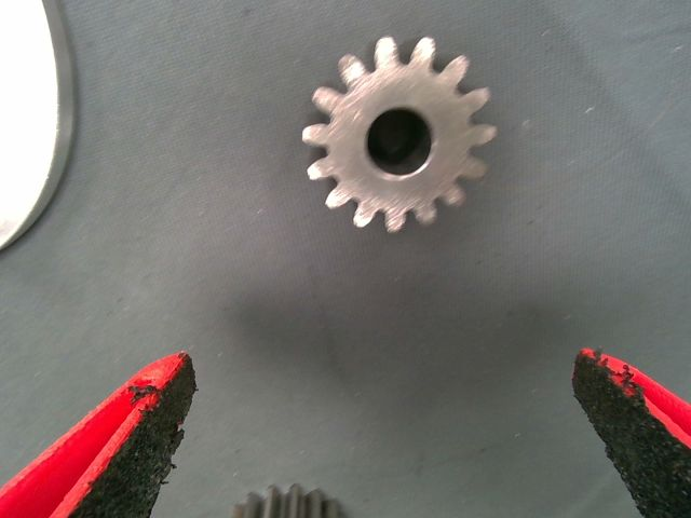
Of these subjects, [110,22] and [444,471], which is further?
[444,471]

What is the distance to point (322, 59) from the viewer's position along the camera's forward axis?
10.4 centimetres

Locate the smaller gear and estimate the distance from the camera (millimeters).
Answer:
(398,141), 106 millimeters

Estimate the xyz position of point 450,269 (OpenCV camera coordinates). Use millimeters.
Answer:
(31, 5, 131)

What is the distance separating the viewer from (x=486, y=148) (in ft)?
0.377

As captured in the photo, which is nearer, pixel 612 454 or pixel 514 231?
pixel 612 454

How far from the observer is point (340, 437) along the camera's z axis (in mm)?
162

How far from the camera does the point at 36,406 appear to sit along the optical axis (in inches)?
5.84

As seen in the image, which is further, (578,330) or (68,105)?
(578,330)

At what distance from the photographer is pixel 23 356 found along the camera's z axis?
0.138 meters

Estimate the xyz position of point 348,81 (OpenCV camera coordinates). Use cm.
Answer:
(-0.1, -3.6, 8.6)

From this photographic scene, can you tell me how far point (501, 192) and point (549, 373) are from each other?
0.075 metres

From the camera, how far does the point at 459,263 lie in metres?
0.131

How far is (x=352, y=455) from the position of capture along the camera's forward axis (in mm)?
166

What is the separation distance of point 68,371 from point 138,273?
5.0 cm

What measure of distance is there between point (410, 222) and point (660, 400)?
72 millimetres

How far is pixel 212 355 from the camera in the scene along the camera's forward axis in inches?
5.61

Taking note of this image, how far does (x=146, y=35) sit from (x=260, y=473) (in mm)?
159
